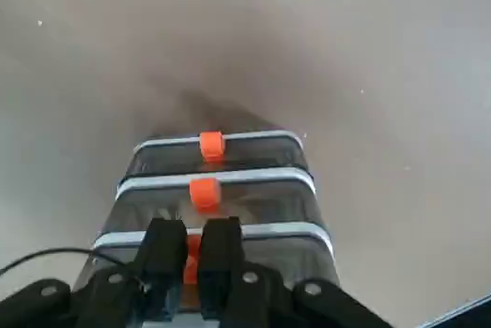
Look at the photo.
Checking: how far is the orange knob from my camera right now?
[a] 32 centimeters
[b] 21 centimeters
[b] 21 centimeters
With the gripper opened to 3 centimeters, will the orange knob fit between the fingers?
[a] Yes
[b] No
[a] Yes
